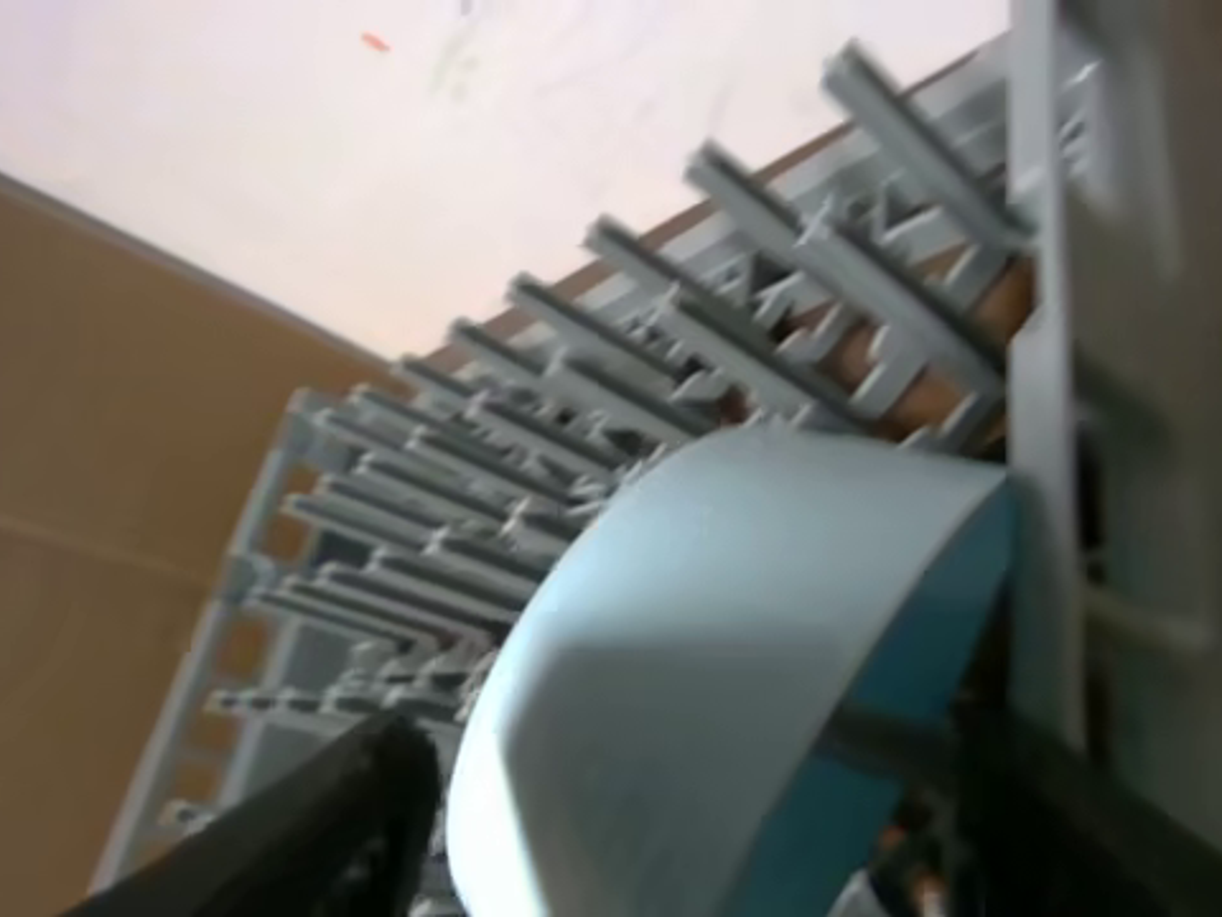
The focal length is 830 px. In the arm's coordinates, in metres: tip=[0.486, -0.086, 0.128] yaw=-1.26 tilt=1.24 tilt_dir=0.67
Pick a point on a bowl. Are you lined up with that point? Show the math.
Bowl: at (731, 640)
Spot straight below the gripper: (678, 752)
Error right in the picture ≈ 0.011 m
Error up in the picture ≈ 0.010 m
Picture right, in the arm's axes = (cos(yaw), sin(yaw)) = (cos(-1.26), sin(-1.26)) = (0.306, -0.952)
Picture up, in the arm's axes = (-sin(yaw), cos(yaw)) = (0.952, 0.306)
Move = error right × picture right + error up × picture up = 0.011 × (0.306, -0.952) + 0.010 × (0.952, 0.306) = (0.013, -0.007) m
Goal = tip + move = (0.486, -0.086) + (0.013, -0.007) = (0.499, -0.093) m
Length of the move = √(0.013² + (-0.007)²) = 0.015 m
Lined up (within 0.02 m)? 0.015 < 0.02, so yes
